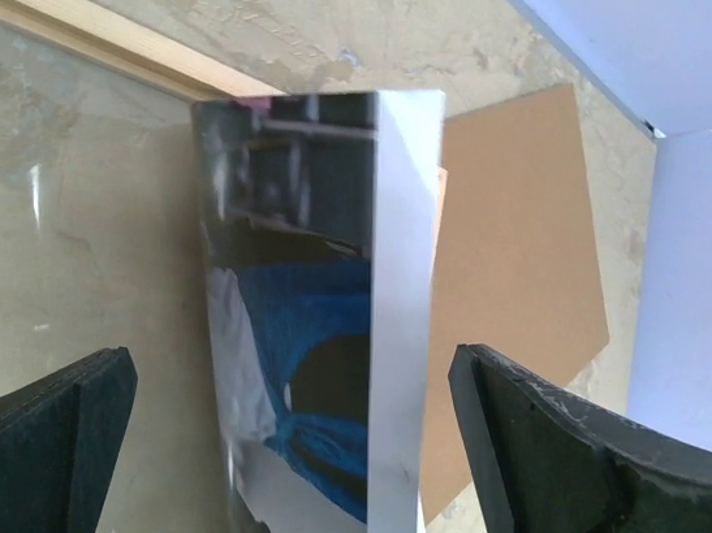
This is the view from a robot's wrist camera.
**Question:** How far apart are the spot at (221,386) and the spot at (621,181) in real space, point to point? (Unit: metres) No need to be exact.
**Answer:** Roughly 0.64m in a straight line.

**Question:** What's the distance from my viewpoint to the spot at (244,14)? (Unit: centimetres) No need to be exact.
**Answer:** Approximately 33cm.

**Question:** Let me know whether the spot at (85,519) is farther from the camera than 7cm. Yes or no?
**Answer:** yes

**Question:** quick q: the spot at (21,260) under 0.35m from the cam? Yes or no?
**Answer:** yes

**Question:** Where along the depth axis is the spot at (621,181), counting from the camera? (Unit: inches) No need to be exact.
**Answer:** The depth is 28in.

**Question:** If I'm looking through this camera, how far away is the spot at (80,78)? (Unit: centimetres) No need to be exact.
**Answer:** I'd estimate 27cm.

